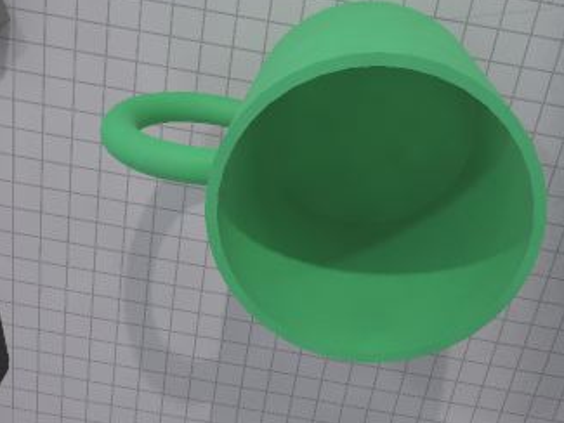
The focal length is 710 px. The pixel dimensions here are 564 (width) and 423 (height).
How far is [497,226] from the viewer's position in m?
0.198

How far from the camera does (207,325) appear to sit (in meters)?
0.290

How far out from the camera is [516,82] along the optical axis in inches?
9.42

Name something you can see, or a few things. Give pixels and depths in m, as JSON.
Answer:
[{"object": "mug", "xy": [358, 184], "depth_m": 0.255}]

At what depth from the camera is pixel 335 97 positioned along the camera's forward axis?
0.797ft

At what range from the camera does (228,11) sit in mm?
238
